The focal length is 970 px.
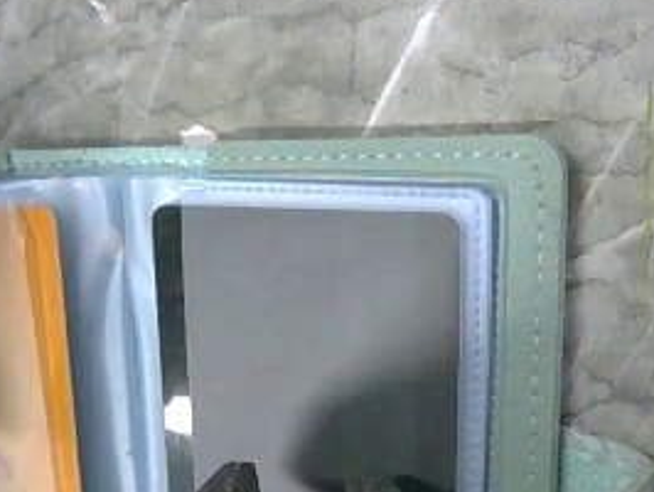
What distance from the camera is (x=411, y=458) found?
145 mm

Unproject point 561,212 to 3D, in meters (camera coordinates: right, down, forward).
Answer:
(0.032, -0.004, 0.134)

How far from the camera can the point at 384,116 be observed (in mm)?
150

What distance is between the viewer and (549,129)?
0.138 m

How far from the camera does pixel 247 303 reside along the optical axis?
156mm

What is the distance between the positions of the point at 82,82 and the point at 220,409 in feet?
0.209

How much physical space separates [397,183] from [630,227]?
0.112ft

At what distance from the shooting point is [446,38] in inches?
5.65

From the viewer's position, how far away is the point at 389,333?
0.476 feet

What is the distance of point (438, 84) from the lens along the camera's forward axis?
14.5 centimetres

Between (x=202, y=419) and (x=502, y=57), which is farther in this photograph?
(x=202, y=419)

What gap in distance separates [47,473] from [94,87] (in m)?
0.070

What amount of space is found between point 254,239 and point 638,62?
62 millimetres

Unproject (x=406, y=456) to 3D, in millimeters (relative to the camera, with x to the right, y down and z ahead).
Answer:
(12, 32, 145)

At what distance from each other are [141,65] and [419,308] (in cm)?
6.6

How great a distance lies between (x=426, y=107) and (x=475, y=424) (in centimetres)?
4.7

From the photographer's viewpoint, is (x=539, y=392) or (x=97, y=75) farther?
(x=97, y=75)

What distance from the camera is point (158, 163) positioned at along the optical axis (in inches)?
6.58

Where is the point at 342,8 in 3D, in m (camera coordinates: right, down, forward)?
(0.002, -0.035, 0.151)

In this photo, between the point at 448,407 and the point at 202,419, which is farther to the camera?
the point at 202,419

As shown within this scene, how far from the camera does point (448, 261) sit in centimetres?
14.0
